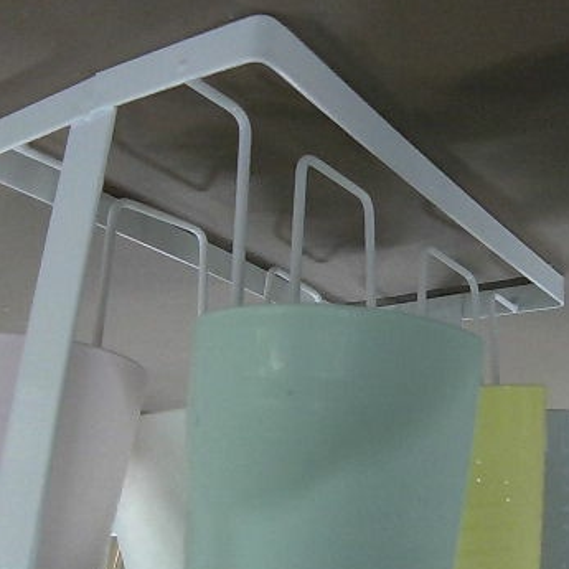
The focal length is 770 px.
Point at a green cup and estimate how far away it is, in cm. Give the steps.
Position in the image: (333, 411)
Endpoints: (190, 474), (464, 478)
Apparent size = sqrt((464 - 190)^2 + (478 - 474)^2) = 274 px
Actual size ≈ 6.2 cm
Depth = focal length * actual size / apparent size = 770 * 6.2 / 274 = 17.4 cm
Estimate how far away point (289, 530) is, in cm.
15.6
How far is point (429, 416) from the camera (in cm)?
16.9
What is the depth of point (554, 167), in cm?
27.1
